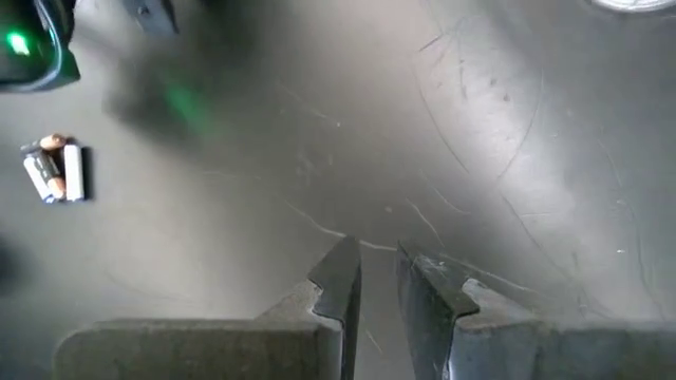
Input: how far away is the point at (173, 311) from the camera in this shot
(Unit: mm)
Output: About 221 millimeters.
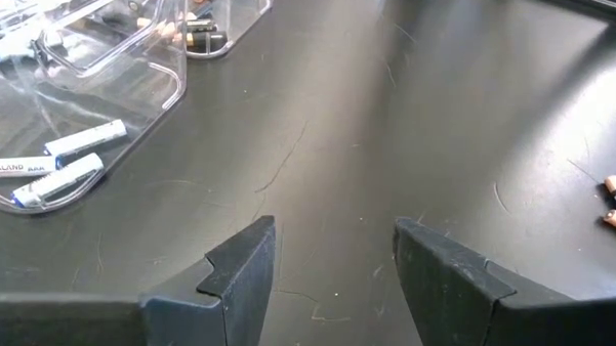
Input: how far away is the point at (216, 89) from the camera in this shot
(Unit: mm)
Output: About 271 millimeters.
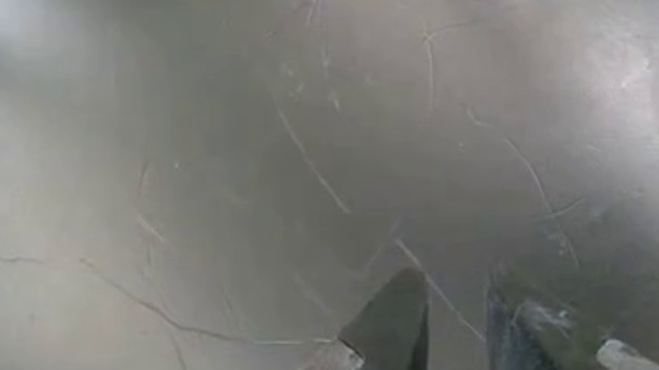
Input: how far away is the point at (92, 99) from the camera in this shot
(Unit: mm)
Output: About 242 millimeters.
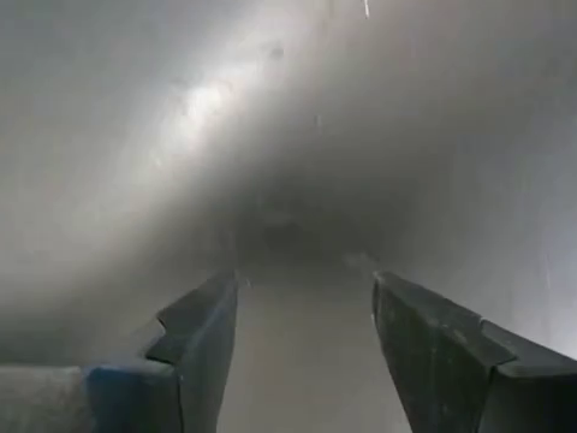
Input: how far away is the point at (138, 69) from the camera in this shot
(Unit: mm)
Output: About 142 millimeters.
